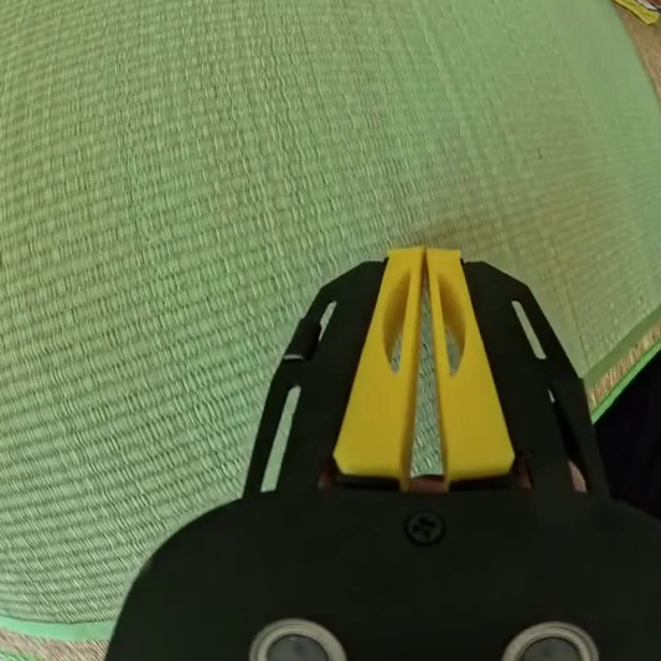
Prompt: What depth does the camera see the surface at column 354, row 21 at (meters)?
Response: about 0.17 meters

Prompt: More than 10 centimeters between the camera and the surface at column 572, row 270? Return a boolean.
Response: true

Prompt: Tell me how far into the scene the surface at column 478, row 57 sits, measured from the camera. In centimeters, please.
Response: about 20 centimeters

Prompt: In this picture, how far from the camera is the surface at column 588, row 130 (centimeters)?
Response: about 24 centimeters

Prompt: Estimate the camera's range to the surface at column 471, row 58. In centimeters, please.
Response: about 19 centimeters

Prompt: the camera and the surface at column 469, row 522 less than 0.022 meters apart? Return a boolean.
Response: false

